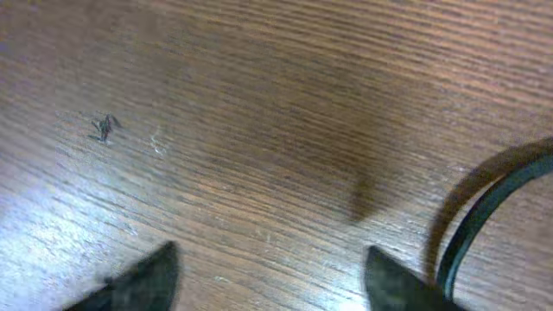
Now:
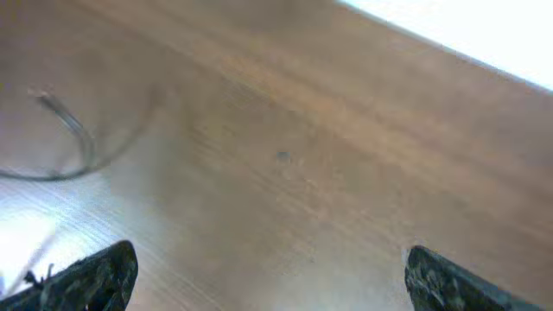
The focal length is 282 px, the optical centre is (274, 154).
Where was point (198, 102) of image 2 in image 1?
out of view
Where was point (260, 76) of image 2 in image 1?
out of view
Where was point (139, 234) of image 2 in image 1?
out of view
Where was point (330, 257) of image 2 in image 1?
out of view
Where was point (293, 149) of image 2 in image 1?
[128, 106]
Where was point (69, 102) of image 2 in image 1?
out of view
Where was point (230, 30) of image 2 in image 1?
out of view
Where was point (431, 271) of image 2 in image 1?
on the gripper
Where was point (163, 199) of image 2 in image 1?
out of view
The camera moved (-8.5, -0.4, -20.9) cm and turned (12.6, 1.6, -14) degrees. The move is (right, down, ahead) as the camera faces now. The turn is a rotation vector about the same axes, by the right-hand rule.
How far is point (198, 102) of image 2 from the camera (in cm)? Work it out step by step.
In image 1: out of view, so can't triangulate
Depth ~ 35.6 cm
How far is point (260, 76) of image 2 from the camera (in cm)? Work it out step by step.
In image 1: out of view, so can't triangulate
Depth ~ 34.8 cm
